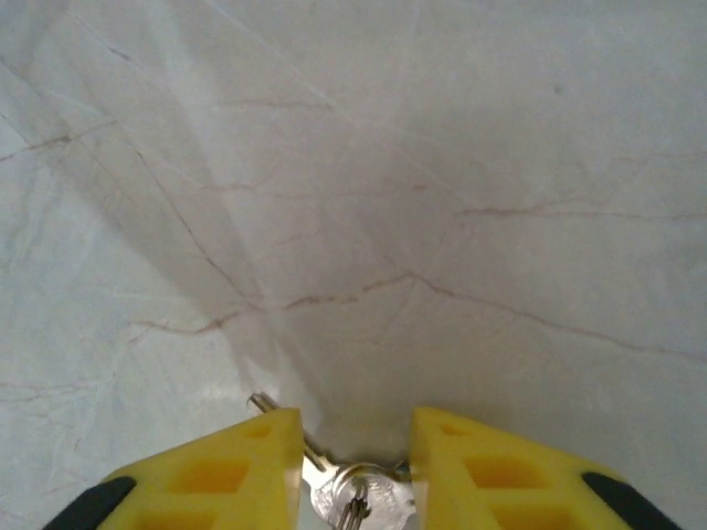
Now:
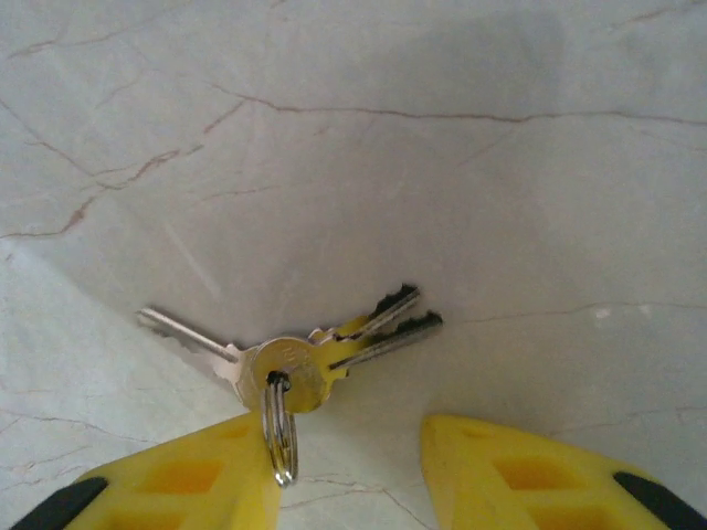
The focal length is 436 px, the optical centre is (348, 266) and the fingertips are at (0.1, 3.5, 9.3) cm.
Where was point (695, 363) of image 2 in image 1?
out of view
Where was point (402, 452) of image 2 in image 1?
out of view
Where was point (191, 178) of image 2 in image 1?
[339, 322]
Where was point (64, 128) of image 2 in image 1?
[232, 252]
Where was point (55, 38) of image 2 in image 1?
[251, 185]
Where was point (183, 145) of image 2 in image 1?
[341, 294]
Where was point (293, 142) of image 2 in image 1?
[440, 317]
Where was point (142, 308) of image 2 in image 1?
[254, 395]
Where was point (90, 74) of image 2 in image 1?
[273, 220]
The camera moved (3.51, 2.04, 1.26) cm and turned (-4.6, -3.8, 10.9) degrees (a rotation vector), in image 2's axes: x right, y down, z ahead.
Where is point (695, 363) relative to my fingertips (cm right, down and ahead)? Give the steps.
Match in image 1: out of view, so can't triangulate
Depth ≈ 7.4 cm
Right of the camera = (x − centre x) × depth ÷ focal length = (695 − 348) × 7.4 ÷ 436 = 5.9 cm
Down from the camera = (y − centre y) × depth ÷ focal length = (363 − 266) × 7.4 ÷ 436 = 1.6 cm
From the fingertips = (right, down, depth) − fingertips = (5.9, 1.6, 7.4) − (0.1, 3.5, 9.3) = (5.8, -1.9, -1.9) cm
Between the fingers? no
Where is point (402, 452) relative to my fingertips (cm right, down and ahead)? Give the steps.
Match in image 1: out of view, so can't triangulate
Depth ≈ 9.4 cm
Right of the camera = (x − centre x) × depth ÷ focal length = (402 − 348) × 9.4 ÷ 436 = 1.2 cm
Down from the camera = (y − centre y) × depth ÷ focal length = (452 − 266) × 9.4 ÷ 436 = 4.0 cm
From the fingertips = (right, down, depth) − fingertips = (1.2, 4.0, 9.4) − (0.1, 3.5, 9.3) = (1.1, 0.5, 0.1) cm
Between the fingers? yes
